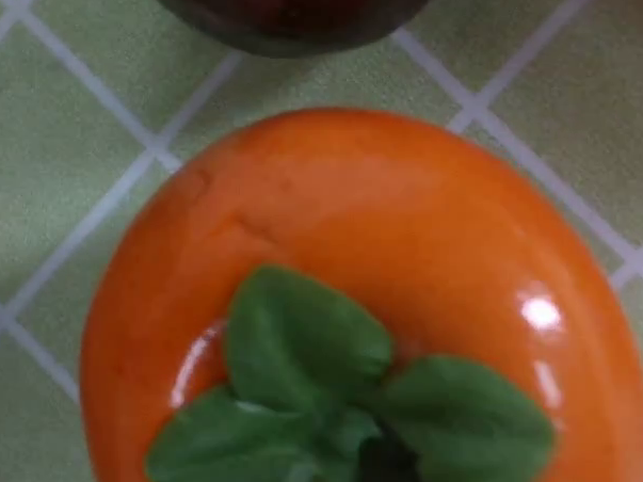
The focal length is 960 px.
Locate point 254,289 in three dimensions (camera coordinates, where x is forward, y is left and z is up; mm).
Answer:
(119, 8, -6)

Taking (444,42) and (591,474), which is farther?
(444,42)

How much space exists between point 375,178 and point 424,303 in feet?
0.057

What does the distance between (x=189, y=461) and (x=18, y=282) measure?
8.6 cm

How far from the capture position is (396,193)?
0.400ft

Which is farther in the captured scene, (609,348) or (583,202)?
(583,202)

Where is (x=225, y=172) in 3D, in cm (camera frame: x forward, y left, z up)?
(12.7, 1.3, 0.9)

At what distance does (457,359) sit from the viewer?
0.114 meters

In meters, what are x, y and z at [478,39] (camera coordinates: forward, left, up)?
(0.173, -0.028, 0.036)

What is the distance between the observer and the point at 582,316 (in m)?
0.120

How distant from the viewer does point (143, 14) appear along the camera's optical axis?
0.186m

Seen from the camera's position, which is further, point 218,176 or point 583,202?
point 583,202

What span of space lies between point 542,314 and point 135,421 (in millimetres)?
54

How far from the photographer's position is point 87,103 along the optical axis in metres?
0.188

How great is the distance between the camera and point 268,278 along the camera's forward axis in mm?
120

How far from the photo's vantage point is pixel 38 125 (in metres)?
0.190

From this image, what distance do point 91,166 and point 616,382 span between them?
4.35 inches

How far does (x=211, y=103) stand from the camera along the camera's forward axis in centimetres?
18.3

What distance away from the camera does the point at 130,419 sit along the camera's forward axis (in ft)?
0.416

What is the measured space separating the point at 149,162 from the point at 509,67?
69 mm

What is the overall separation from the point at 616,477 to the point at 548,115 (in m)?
0.072
